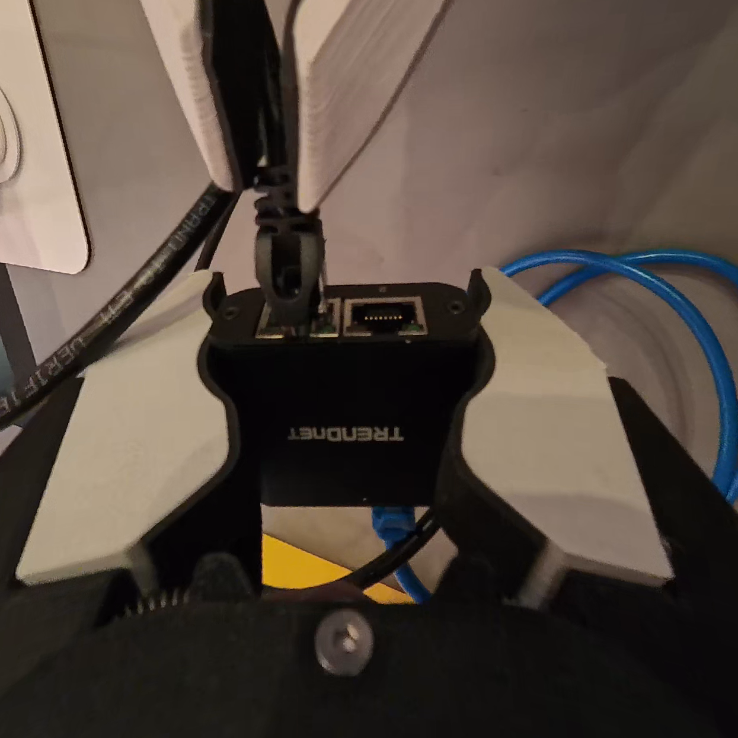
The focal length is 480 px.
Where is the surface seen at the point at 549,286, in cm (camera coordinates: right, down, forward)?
(8.7, -4.3, 23.4)

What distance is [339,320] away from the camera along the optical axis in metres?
0.094

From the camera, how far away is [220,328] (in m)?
0.095

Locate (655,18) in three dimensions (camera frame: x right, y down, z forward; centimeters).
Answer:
(10.7, -13.4, 16.9)

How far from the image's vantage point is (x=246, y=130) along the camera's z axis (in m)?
0.069

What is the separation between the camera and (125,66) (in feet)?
0.871

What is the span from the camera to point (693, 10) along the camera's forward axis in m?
0.165

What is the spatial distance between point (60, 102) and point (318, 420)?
344 mm

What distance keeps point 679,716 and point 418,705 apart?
24mm

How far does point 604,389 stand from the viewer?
8.9 cm

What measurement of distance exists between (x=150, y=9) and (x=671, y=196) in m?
0.209

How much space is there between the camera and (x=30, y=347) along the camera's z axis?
17.73 inches

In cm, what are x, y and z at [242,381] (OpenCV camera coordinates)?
(-2.6, 0.1, 9.7)

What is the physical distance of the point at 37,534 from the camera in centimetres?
6.4

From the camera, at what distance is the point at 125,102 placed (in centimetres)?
27.8
